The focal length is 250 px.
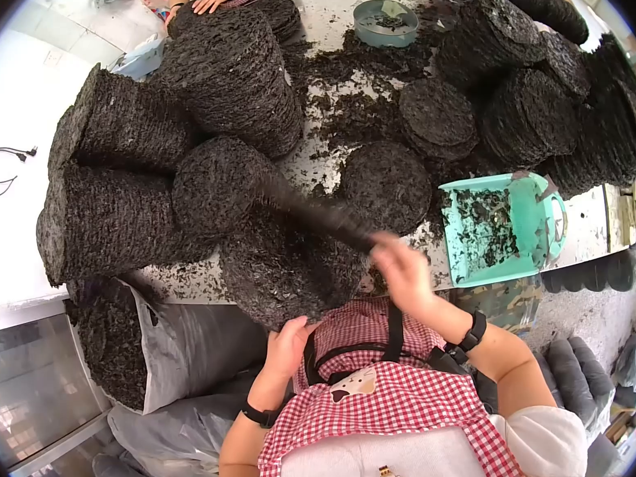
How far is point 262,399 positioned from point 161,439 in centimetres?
60.9

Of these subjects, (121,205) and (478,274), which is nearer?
(121,205)

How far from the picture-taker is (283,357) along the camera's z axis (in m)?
0.314

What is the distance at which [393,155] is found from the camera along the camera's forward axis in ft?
1.736

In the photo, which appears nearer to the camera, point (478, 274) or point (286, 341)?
point (286, 341)

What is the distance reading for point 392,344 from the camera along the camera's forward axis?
383mm

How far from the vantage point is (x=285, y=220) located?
41.8cm

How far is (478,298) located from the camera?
2.290 ft

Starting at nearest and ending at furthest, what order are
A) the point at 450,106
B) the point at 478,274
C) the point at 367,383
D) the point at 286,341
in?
the point at 367,383 < the point at 286,341 < the point at 450,106 < the point at 478,274

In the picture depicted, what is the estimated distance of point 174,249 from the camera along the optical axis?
48.7cm

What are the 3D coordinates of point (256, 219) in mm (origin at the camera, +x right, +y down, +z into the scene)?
(-99, -31, 393)

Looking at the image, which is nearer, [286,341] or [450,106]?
[286,341]

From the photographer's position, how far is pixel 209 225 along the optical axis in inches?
16.76

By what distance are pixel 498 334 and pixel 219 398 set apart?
81.4cm

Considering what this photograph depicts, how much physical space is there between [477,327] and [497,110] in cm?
47.2

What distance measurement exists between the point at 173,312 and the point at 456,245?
2.939 ft

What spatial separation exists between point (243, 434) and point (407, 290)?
12.73 inches

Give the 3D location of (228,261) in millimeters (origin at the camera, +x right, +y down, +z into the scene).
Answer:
(-128, 31, 341)

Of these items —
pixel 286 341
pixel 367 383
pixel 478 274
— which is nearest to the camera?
pixel 367 383

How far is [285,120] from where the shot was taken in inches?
19.52

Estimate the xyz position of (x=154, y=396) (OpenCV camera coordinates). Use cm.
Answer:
(-51.7, 48.9, 54.1)

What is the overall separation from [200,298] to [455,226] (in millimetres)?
725

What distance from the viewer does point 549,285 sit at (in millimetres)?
996
